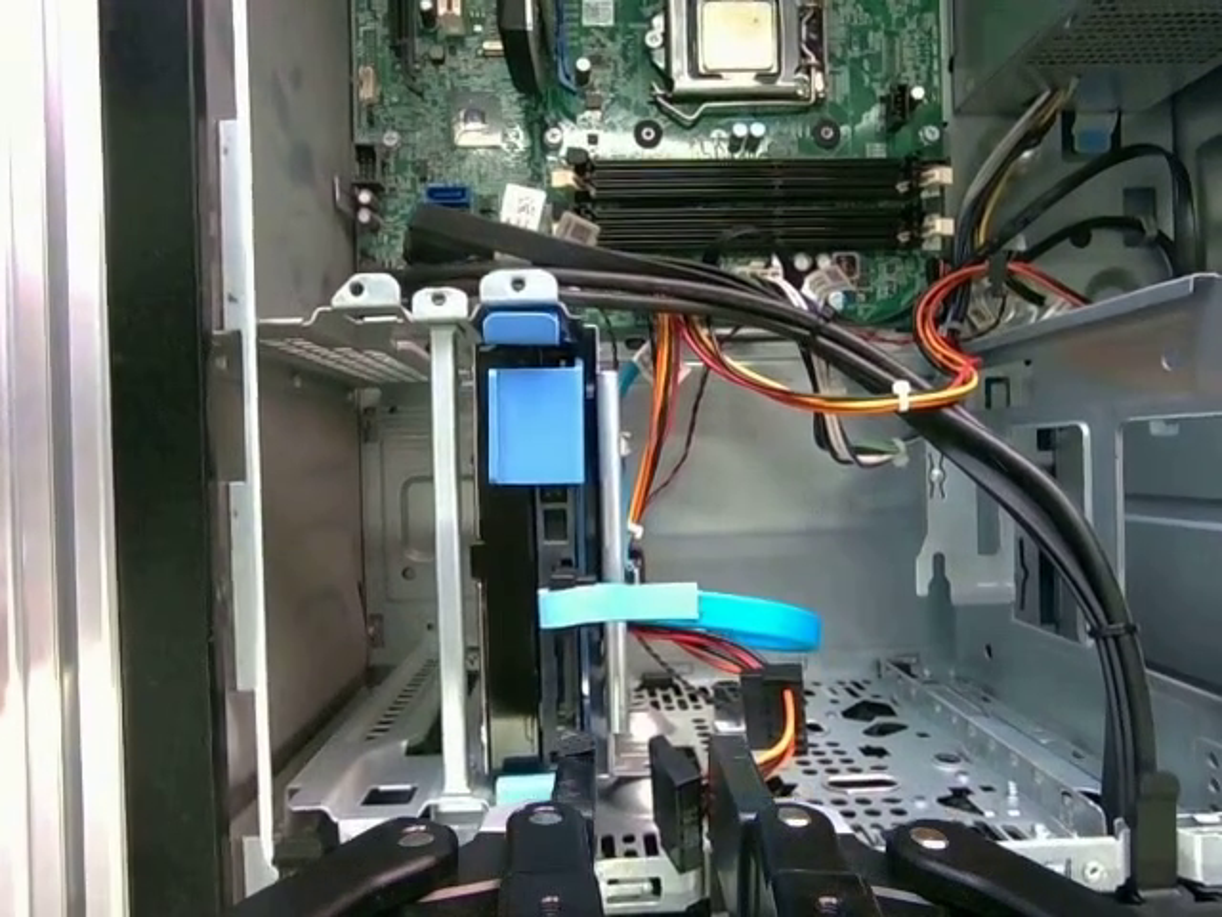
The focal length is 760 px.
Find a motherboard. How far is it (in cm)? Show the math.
Location: (694, 128)
Edge pixels: (358, 163), (928, 163)
Apparent span = 928 - 358 = 570 px
True span ≈ 23.0 cm
Distance from the camera = focal length · true span / apparent span = 760 · 23.0 / 570 = 30.7 cm
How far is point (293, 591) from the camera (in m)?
0.231
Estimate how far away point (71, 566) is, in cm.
15.3
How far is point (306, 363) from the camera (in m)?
0.236
